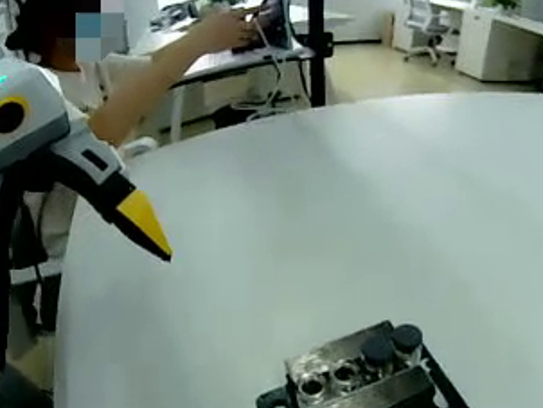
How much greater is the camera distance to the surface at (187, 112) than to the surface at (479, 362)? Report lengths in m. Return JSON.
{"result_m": 2.386}
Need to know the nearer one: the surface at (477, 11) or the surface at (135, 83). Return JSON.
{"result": "surface at (135, 83)"}
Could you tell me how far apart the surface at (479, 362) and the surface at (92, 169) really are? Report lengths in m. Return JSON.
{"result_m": 0.322}
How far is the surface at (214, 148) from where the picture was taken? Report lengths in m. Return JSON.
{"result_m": 0.615}
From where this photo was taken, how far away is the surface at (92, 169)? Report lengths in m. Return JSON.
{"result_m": 0.241}
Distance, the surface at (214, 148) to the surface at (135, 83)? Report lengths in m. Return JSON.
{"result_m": 0.171}
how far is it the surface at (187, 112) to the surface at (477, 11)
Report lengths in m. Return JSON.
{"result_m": 2.804}
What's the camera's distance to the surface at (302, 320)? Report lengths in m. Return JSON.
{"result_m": 0.312}
